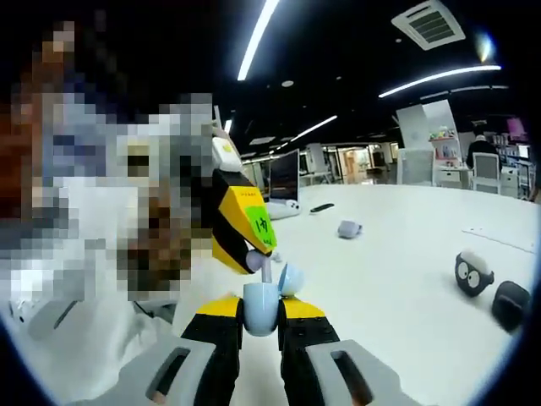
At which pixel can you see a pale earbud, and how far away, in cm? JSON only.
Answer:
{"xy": [264, 267], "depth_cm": 11.2}

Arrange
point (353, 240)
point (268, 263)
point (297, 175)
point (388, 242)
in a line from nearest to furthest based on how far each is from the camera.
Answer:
point (268, 263) → point (388, 242) → point (353, 240) → point (297, 175)

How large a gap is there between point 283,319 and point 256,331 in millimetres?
20

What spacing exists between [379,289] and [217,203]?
226 millimetres

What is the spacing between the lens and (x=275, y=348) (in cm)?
14.6

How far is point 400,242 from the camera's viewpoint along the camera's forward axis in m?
0.281

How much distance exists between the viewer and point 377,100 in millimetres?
3008

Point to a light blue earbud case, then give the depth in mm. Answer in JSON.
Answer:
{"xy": [261, 309], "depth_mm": 93}

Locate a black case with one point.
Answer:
[507, 305]

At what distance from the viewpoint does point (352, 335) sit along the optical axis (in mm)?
135

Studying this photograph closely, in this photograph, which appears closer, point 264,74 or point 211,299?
point 211,299

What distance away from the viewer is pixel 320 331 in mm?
65

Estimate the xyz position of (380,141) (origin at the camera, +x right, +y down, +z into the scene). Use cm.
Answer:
(370.3, -228.5, 440.4)

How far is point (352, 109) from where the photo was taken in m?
3.654

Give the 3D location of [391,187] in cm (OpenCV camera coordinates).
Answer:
(76.5, -16.0, 85.6)

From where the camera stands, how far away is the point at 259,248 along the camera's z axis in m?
0.111

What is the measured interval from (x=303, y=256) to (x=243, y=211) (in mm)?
263

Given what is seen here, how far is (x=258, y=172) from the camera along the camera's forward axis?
559.0 cm

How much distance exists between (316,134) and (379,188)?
4.708m

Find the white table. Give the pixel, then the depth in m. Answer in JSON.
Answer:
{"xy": [397, 254], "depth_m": 0.248}

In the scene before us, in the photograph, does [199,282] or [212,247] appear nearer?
[212,247]
